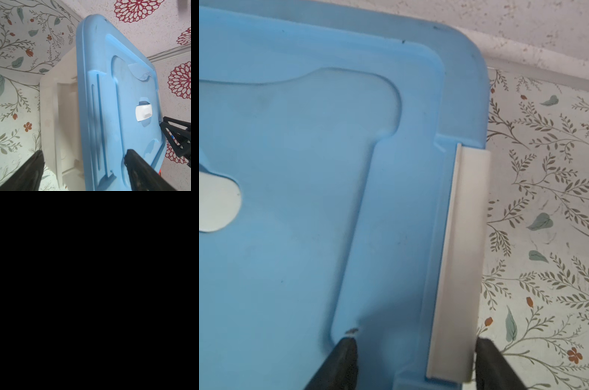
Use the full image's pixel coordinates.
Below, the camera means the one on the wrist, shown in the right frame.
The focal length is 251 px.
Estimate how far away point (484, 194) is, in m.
0.113
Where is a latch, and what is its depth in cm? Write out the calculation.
Position in the image: (463, 264)
Endpoints: (442, 261), (482, 266)
Apparent size = sqrt((482 - 442)**2 + (266 - 261)**2) = 40 px
True size ~ 1.7 cm
Depth = focal length * true size / apparent size = 251 * 1.7 / 40 = 10.7 cm
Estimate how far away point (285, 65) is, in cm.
13.4
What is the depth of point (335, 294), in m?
0.102
